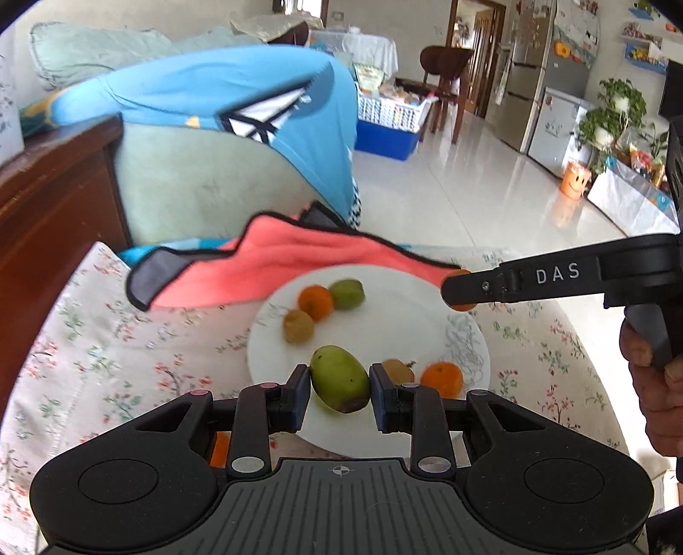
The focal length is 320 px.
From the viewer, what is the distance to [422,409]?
0.09 metres

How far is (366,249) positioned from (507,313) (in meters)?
0.18

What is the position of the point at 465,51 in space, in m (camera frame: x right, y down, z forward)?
(0.895, -1.774, 1.679)

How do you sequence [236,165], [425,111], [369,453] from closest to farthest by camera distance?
[369,453] → [236,165] → [425,111]

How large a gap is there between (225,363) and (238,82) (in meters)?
0.29

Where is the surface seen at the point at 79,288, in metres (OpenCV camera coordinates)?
(-0.270, -0.008, 0.245)

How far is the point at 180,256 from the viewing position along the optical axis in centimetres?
30.5

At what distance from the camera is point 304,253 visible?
32.8cm

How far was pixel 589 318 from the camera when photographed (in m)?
0.87

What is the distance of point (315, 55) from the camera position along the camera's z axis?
0.894 feet

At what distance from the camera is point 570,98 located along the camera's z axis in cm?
167.5

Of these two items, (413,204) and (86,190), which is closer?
(86,190)

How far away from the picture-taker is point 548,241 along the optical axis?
122.2 cm

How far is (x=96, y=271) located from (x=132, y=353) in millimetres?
114

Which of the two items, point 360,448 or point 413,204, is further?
point 413,204

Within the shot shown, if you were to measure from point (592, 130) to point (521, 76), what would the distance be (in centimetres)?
111.9

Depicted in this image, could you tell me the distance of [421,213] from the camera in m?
1.22
